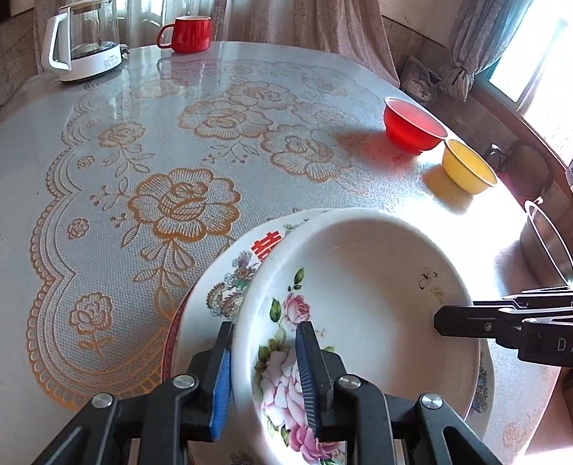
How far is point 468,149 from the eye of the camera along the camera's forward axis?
0.395 metres

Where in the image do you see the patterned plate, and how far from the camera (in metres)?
[220,298], 0.129 metres

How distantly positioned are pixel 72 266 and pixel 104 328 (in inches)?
2.28

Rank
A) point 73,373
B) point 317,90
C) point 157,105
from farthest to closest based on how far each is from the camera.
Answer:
1. point 317,90
2. point 157,105
3. point 73,373

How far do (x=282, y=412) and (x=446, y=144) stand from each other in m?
0.414

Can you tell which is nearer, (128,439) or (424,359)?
(128,439)

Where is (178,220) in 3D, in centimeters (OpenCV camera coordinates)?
(-8.2, -1.0, 19.9)

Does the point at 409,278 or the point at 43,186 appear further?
the point at 43,186

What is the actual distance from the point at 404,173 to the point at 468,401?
11.23 inches

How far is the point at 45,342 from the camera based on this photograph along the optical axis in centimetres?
11.3

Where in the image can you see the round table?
[2,214]

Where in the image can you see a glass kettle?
(86,40)

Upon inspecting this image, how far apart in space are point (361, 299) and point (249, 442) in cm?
9.5

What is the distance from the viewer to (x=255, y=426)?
7.7 centimetres

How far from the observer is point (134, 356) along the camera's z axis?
13.0 centimetres

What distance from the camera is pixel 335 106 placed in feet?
1.372

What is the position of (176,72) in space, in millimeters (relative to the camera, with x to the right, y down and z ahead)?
(-186, -291, 399)

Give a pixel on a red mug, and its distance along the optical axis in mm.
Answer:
(187, 33), 447 mm

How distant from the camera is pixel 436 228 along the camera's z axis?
278mm

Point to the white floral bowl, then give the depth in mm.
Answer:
(358, 298), 143 mm

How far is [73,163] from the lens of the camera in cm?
21.4

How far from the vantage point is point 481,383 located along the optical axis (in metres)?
0.127
